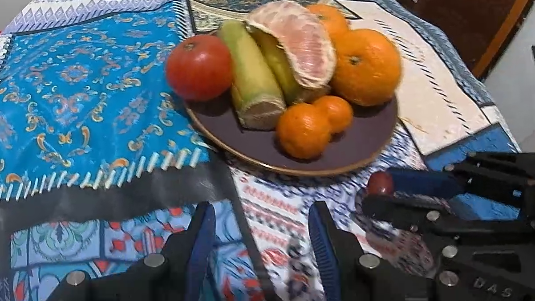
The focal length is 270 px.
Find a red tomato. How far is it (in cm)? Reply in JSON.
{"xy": [199, 66], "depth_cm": 17.4}
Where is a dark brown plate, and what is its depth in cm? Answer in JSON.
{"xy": [360, 144], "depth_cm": 20.6}
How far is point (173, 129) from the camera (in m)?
0.20
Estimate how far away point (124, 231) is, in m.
0.15
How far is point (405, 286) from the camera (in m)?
0.06
